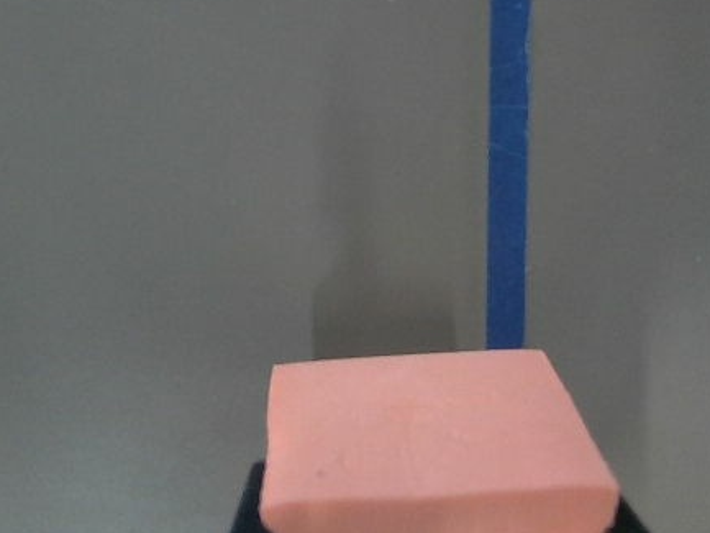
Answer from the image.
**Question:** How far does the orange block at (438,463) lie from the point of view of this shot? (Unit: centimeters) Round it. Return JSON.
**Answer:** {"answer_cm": 14}

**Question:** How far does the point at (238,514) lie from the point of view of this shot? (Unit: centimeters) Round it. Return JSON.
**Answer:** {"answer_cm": 14}

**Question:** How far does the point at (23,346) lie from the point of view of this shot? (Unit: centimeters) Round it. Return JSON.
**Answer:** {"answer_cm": 20}

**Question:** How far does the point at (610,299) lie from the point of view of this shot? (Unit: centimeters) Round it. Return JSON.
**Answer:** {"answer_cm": 19}

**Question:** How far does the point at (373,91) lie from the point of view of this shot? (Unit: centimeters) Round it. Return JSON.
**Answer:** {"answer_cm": 19}

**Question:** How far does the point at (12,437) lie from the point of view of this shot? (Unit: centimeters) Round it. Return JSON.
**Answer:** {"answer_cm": 20}

